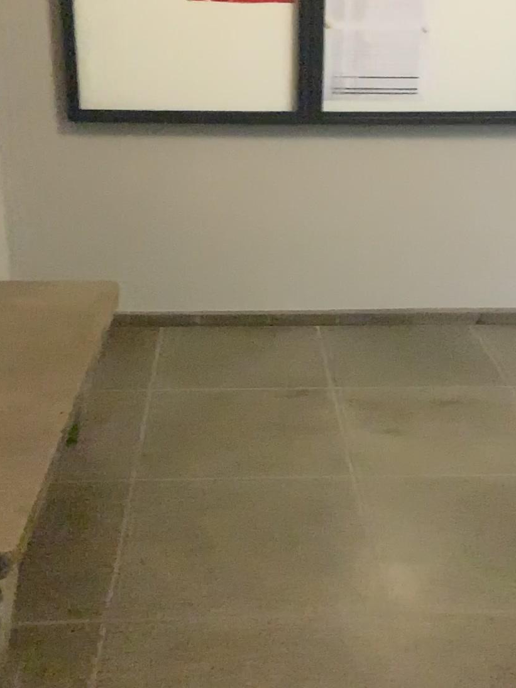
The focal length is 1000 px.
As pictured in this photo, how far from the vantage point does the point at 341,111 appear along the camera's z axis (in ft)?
13.3

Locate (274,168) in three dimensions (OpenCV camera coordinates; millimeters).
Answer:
(73, -731, 4148)

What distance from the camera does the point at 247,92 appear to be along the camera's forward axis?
4046 millimetres

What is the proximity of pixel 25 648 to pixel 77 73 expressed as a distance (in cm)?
245

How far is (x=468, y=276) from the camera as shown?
435 cm

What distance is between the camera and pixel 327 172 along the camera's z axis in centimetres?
416

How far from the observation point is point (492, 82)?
160 inches

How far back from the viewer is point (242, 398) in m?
3.64

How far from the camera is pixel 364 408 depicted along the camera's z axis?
3.56m

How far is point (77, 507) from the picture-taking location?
2.91m

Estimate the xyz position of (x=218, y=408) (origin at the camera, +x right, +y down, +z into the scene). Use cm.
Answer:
(-14, 23, 357)

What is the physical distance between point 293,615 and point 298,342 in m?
1.86

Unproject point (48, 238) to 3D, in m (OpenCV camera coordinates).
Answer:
(-0.88, -0.44, 4.24)

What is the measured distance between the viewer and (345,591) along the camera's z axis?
253cm
